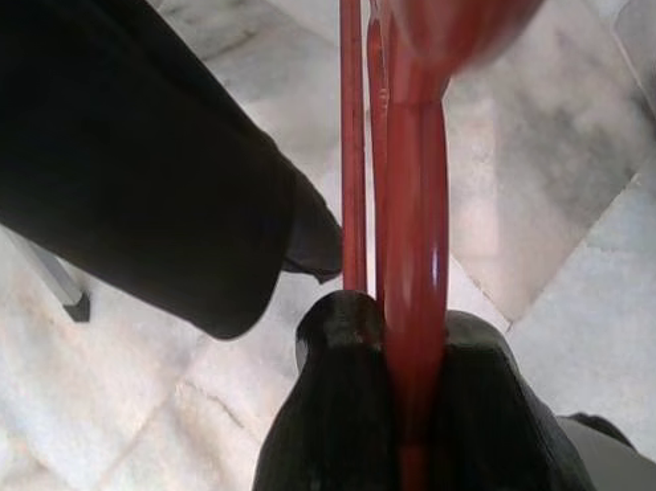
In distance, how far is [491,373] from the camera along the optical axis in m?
0.066

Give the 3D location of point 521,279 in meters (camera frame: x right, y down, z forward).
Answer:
(0.225, 0.040, 0.621)

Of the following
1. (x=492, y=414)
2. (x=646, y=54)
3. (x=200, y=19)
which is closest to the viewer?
(x=492, y=414)

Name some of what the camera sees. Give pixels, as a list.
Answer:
- red hanger (414, 216)

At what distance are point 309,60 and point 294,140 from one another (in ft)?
0.352

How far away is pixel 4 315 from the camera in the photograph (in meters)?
0.728

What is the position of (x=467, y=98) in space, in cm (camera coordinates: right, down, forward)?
(16.8, -17.8, 65.6)

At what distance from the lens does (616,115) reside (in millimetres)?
634

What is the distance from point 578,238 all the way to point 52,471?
719 mm

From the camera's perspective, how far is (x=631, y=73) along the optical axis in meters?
0.631

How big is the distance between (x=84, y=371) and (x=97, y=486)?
0.147m

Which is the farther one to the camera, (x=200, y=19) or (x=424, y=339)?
(x=200, y=19)

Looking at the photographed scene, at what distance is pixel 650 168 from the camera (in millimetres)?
635

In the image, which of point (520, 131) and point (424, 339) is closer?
point (424, 339)

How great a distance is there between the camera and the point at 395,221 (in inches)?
2.59

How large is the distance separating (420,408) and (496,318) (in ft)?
1.958

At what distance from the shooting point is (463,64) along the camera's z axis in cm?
6.7

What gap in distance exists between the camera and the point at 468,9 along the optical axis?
0.200 feet
